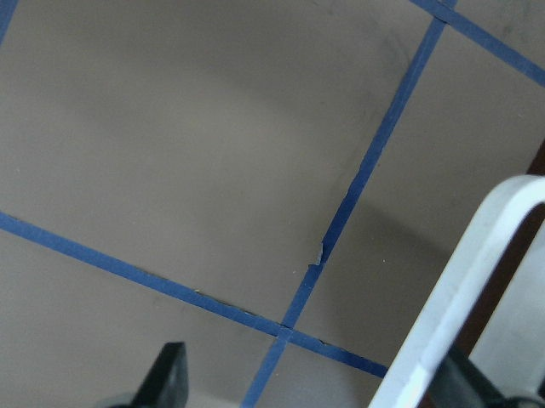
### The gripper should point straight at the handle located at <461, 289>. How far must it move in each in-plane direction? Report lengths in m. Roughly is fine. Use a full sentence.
In the wrist camera view, aligning the jaws with the handle located at <461, 289> takes a move of 0.06 metres right and 0.03 metres up.

